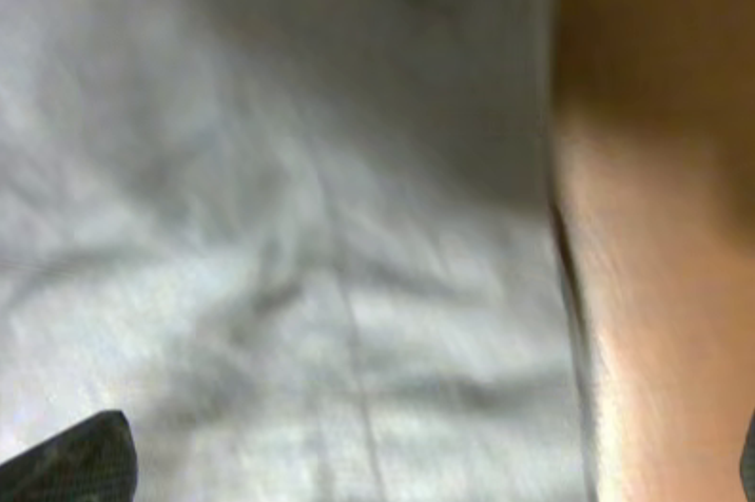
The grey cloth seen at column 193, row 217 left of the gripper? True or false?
true
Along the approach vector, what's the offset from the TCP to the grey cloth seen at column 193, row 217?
about 0.048 m
